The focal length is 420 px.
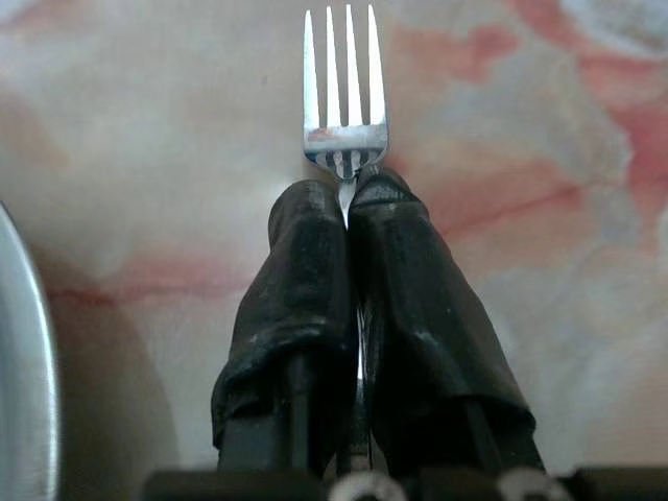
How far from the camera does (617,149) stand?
0.13m

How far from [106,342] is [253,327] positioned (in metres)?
0.05

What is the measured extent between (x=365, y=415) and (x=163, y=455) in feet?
0.14

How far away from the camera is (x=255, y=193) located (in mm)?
109

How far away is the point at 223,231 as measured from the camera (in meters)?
0.10

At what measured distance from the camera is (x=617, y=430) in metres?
0.09

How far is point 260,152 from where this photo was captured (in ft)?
0.37

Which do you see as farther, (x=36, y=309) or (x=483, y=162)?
(x=483, y=162)

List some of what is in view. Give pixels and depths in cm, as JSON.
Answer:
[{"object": "silver fork", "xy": [346, 138], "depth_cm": 11.9}]

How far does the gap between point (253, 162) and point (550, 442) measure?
0.315 ft

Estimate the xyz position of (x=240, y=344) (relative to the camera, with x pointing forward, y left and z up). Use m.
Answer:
(0.061, 0.013, -0.014)

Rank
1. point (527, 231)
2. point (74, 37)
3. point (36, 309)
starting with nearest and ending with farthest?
1. point (36, 309)
2. point (527, 231)
3. point (74, 37)

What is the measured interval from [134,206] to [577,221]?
119 millimetres

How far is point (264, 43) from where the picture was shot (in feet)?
0.44

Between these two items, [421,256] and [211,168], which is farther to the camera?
[211,168]

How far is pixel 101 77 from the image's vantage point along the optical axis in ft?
0.42

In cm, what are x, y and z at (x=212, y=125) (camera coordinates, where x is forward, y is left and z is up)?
(11.9, 3.4, 3.5)

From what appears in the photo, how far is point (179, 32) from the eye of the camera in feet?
0.46
